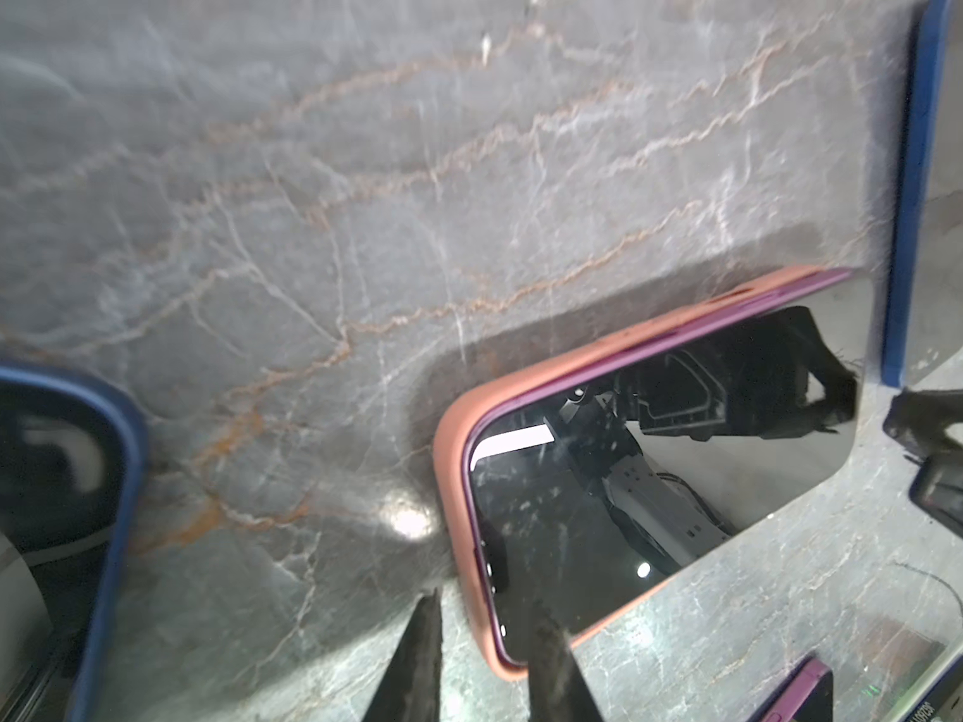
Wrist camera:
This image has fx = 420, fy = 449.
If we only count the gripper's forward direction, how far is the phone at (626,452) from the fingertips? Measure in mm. 27
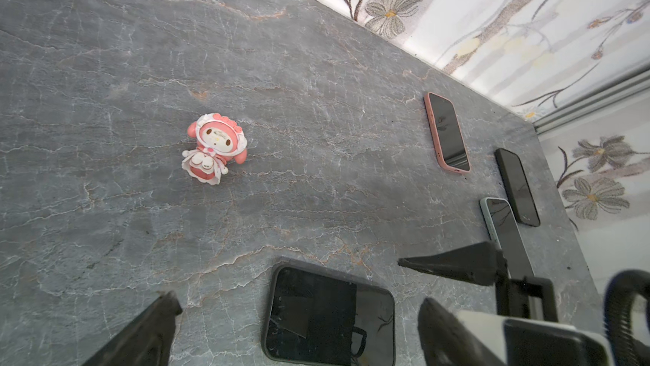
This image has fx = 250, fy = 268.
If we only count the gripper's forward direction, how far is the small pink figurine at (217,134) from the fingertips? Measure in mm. 163
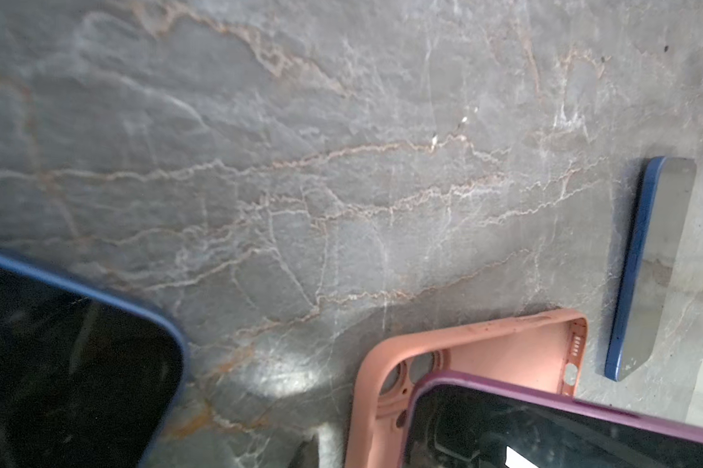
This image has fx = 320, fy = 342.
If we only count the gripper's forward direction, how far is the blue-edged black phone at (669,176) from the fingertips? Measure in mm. 142
